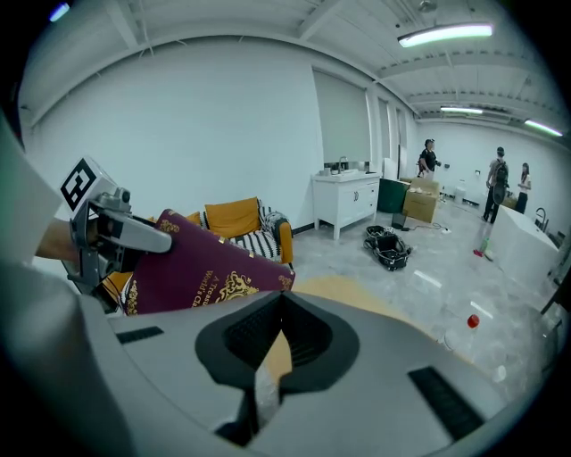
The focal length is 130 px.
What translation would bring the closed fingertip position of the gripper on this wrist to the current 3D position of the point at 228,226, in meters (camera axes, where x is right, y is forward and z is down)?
(-0.526, 1.180, -0.056)

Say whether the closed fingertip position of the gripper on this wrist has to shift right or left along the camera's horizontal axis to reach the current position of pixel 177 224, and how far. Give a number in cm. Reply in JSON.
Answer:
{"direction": "left", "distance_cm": 12.4}

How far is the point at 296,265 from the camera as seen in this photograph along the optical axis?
139.9 cm

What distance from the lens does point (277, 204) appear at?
1728mm

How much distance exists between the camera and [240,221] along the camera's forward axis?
1329mm

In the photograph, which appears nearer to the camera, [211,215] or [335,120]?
[211,215]

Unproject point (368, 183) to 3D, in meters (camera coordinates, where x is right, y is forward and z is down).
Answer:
(1.213, 1.665, -0.611)

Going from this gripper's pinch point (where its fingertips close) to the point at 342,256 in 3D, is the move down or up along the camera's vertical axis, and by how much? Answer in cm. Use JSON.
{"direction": "down", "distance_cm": 28.6}

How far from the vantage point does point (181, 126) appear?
0.976 meters

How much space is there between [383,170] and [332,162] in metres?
1.842

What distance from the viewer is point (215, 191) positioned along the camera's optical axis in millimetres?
1361

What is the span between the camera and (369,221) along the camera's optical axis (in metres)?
2.061

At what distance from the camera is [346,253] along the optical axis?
4.806ft

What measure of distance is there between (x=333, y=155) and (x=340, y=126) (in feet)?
1.894

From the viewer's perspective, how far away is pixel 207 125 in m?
1.088

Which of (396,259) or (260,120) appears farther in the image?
(260,120)

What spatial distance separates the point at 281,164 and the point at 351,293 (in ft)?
5.018

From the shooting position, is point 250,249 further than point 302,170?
No

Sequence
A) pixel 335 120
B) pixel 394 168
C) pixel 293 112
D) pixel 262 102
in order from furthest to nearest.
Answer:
pixel 394 168 > pixel 335 120 > pixel 293 112 > pixel 262 102

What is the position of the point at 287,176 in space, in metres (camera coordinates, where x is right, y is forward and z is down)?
(0.070, 1.659, -0.645)

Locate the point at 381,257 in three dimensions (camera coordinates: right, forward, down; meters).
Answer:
(1.033, 1.196, 0.323)

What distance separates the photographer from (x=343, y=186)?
1.478 m

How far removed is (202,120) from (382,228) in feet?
8.179

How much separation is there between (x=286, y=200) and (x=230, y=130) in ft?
3.514

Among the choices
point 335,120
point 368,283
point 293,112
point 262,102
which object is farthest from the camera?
point 335,120

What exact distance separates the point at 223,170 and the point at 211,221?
1.885ft

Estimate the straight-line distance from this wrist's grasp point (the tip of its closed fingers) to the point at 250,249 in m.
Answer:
1.039
